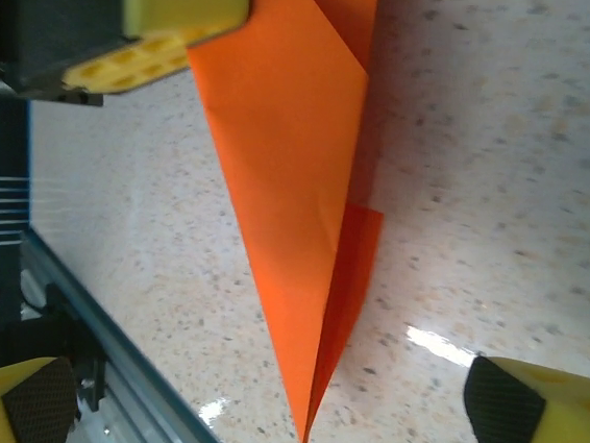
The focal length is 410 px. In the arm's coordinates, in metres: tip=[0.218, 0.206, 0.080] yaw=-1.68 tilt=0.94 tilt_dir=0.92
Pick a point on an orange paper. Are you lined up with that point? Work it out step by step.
Orange paper: pixel (280, 81)
Going straight down, the gripper lands at: (431, 321)
Error right in the picture ~ -0.022 m
Error up in the picture ~ 0.077 m
Picture right, in the arm's axes = (cos(yaw), sin(yaw)) = (cos(-1.68), sin(-1.68)) = (-0.109, -0.994)
Picture up, in the arm's axes = (-sin(yaw), cos(yaw)) = (0.994, -0.109)
Move = error right * picture right + error up * picture up = -0.022 * (-0.109, -0.994) + 0.077 * (0.994, -0.109) = (0.079, 0.013) m
New position = tip + move = (0.218, 0.206) + (0.079, 0.013) = (0.297, 0.219) m
Length of the move = sqrt(0.079**2 + 0.013**2) = 0.080 m
Lined up (within 0.02 m)? 0.080 >= 0.02, so no
